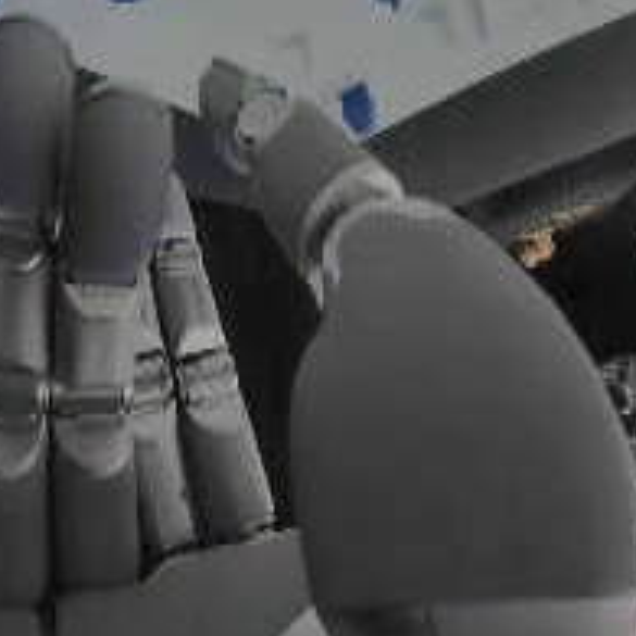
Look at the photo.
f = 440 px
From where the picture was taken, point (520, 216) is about 1.348 m away.
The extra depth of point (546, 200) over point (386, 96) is 1.042 m.
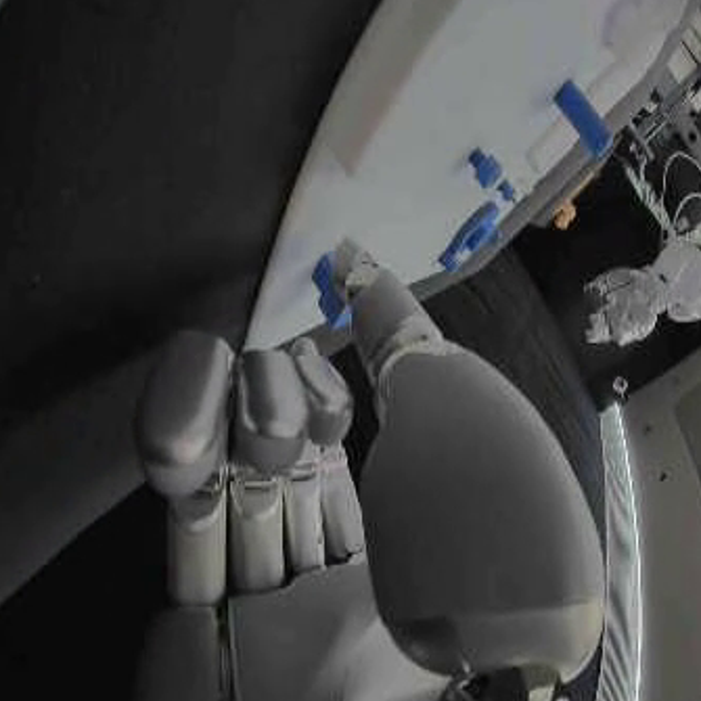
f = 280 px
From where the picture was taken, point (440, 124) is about 0.098 m away.
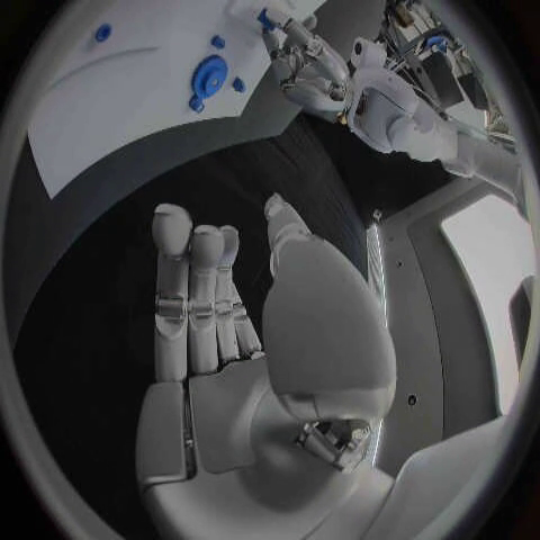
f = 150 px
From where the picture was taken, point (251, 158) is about 0.939 m away.
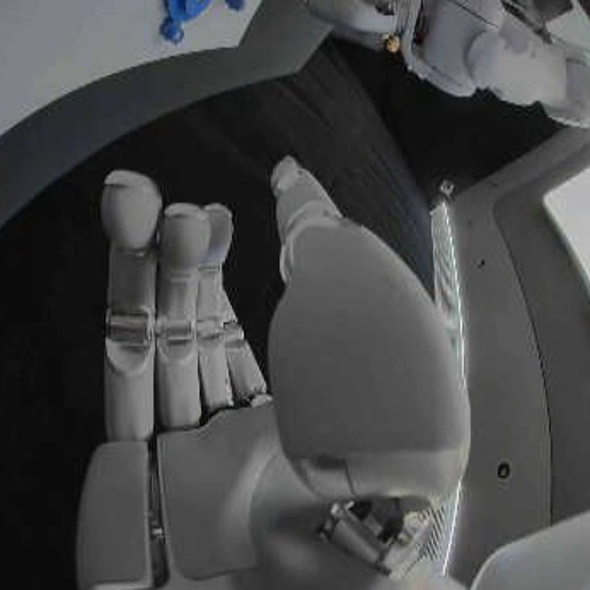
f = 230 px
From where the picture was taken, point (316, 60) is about 1.386 m away.
